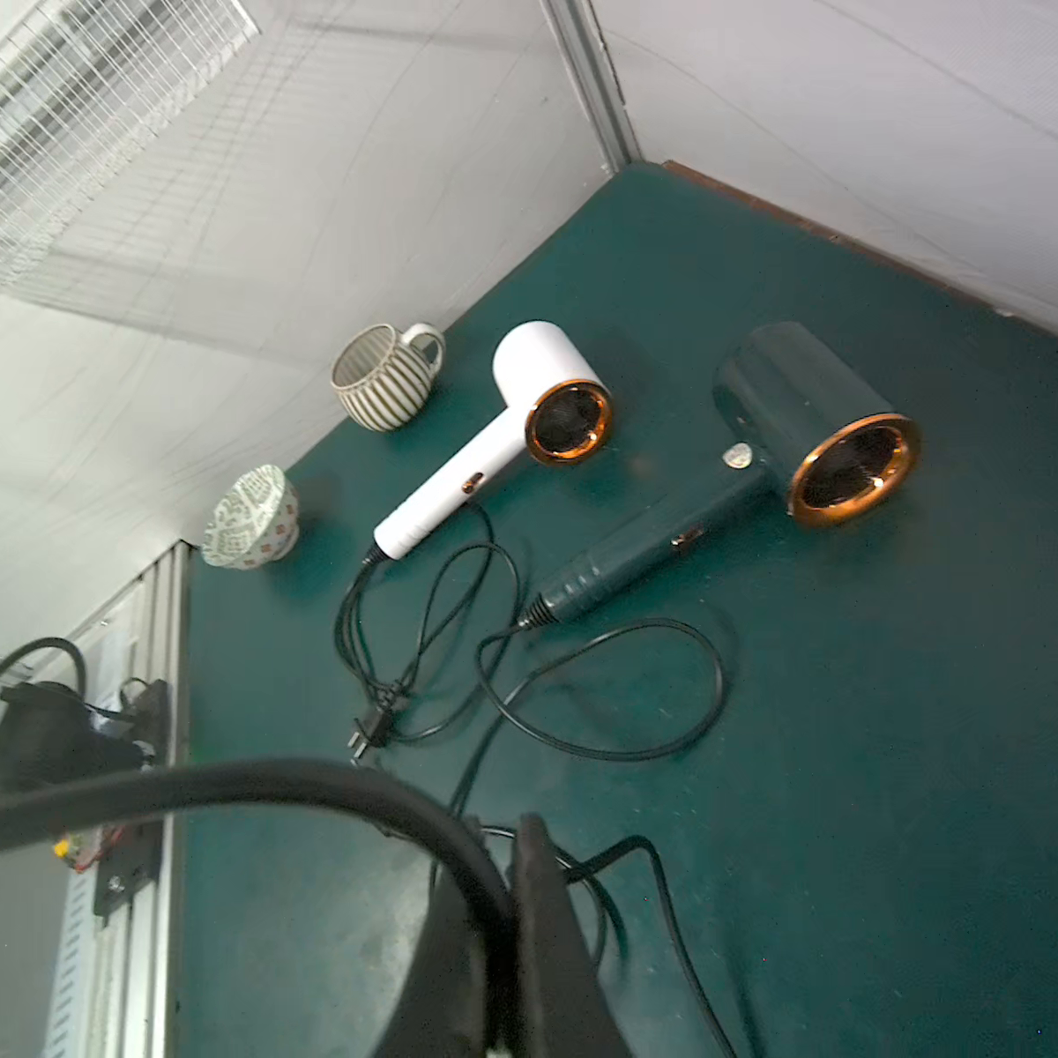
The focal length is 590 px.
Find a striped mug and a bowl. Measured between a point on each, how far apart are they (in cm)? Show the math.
Striped mug: at (379, 376), depth ≈ 62.3 cm
Bowl: at (257, 525), depth ≈ 63.7 cm
Gap in the image plane ≈ 19.9 cm
Depth gap = 63.7 - 62.3 = 1.4 cm
Straight-line distance = √(gap in the image plane² + depth gap²) = √(19.9² + 1.4²) = 19.9 cm
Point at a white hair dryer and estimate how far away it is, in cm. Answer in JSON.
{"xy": [502, 431], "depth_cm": 50.7}
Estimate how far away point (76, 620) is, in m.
0.822
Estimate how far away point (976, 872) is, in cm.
26.2
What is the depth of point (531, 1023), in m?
0.061
